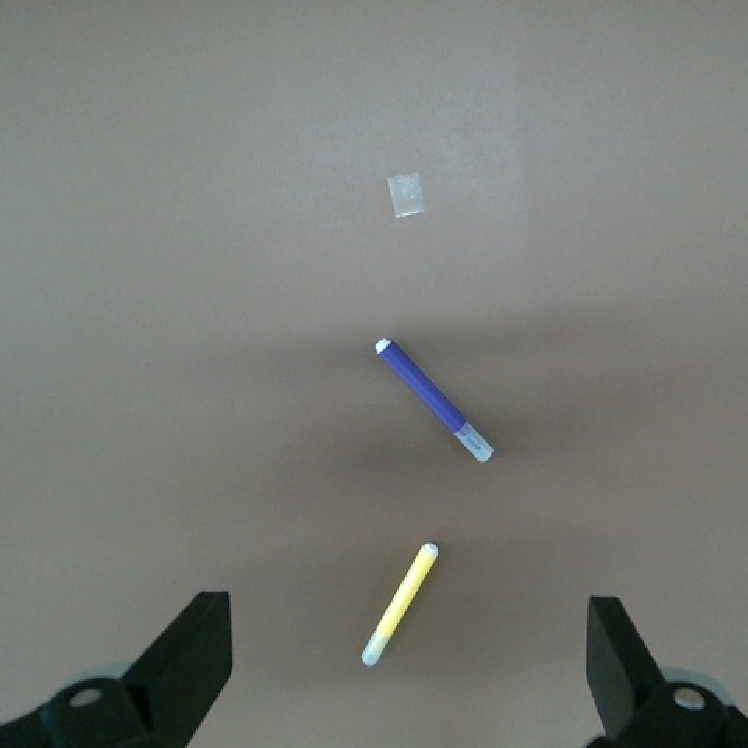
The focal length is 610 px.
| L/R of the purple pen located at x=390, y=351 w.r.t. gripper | Left. |
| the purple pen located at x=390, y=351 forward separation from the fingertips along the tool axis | 33.0 centimetres. |
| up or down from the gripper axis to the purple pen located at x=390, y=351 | Up. |
